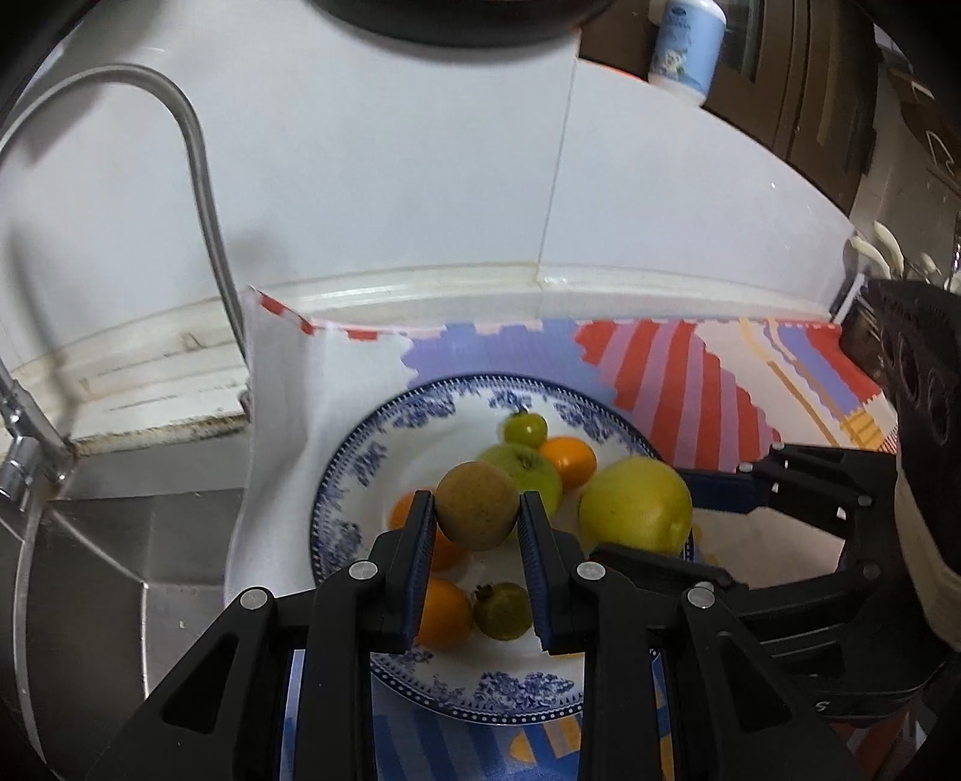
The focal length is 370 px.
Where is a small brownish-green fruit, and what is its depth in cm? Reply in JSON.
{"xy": [475, 500], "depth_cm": 10.3}
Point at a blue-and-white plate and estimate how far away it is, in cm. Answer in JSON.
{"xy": [435, 426], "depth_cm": 23.5}
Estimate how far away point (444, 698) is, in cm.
12.4
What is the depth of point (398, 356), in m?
0.283
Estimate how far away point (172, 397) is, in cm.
23.7
